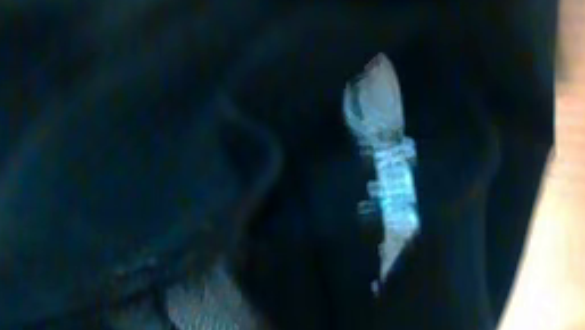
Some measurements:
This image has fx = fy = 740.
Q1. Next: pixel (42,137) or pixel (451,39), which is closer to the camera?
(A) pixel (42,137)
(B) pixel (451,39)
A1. B

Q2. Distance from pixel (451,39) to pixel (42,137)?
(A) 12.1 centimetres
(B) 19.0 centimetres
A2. A

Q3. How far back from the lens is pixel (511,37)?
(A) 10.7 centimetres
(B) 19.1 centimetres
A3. B

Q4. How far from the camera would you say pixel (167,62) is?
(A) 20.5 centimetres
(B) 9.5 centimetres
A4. A

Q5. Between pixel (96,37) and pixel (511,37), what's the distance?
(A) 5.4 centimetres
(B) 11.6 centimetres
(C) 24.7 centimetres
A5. B

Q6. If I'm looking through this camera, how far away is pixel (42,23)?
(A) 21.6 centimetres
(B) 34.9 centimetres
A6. A

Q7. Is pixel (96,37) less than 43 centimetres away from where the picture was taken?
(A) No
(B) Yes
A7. B

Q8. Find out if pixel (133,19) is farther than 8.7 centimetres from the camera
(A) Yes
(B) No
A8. A

